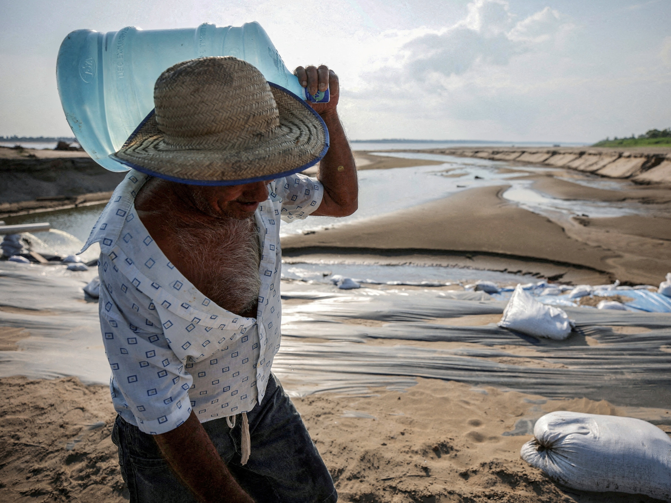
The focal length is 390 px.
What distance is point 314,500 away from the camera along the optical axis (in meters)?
1.38

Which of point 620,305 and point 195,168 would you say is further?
point 620,305

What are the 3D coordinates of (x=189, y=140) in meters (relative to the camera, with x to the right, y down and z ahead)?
(-0.32, -0.25, 0.87)

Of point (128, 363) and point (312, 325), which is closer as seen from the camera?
point (128, 363)

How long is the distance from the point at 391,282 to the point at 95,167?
17.0 m

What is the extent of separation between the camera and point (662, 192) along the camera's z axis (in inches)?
532

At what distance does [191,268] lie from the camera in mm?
1037

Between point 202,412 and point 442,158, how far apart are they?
40.2 m

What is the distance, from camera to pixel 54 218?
11141 millimetres

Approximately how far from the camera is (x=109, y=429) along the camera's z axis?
2268mm

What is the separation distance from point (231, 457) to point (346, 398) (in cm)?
138

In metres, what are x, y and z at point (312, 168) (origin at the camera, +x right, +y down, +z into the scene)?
(-1.41, -5.22, 24.58)

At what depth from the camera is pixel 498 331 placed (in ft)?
10.9

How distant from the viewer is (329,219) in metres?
10.5

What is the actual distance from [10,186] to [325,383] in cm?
1619

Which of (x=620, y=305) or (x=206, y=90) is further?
(x=620, y=305)

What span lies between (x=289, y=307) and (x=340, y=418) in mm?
1646

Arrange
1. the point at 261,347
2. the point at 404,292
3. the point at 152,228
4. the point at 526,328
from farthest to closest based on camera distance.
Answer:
the point at 404,292 > the point at 526,328 > the point at 261,347 > the point at 152,228

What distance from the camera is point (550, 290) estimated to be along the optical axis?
4.86 metres

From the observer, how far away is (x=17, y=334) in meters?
3.21

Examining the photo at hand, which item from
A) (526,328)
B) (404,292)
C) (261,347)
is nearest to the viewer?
(261,347)

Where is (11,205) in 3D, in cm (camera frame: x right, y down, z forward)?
(-1027, -147, 1245)

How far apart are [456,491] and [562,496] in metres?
0.52
